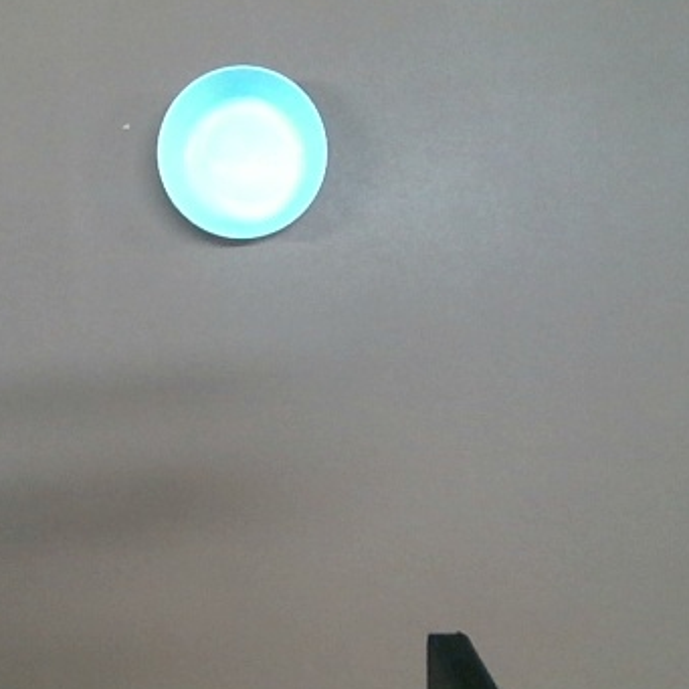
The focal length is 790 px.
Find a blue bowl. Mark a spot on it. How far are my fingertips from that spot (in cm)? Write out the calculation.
Where the fingertips would meet: at (198, 649), depth ≈ 16.4 cm
Blue bowl: at (241, 134), depth ≈ 58.9 cm
Forward = object depth − fingertip depth = 58.9 − 16.4 = 42.5 cm
Right of the fingertips ≈ 0.5 cm
Down from the fingertips ≈ -23.3 cm
Straight-line distance = √(forward² + right² + down²) = √(42.5² + 0.5² + (-23.3)²) = 48.5 cm
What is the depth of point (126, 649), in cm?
63.5
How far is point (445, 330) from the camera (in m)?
0.604
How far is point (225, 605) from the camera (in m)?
0.630
